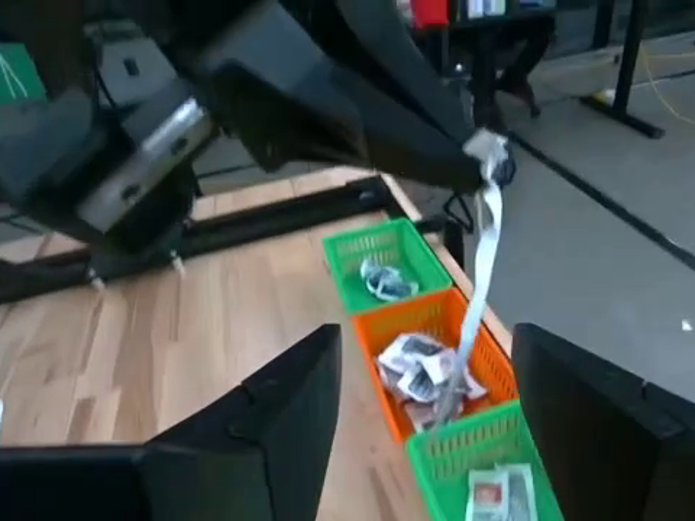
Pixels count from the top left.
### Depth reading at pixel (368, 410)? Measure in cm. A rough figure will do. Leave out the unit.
44

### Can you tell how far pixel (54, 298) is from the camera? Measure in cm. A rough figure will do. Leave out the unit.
67

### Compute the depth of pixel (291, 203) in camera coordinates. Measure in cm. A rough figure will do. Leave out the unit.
76

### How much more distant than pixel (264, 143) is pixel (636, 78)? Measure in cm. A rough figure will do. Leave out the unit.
317

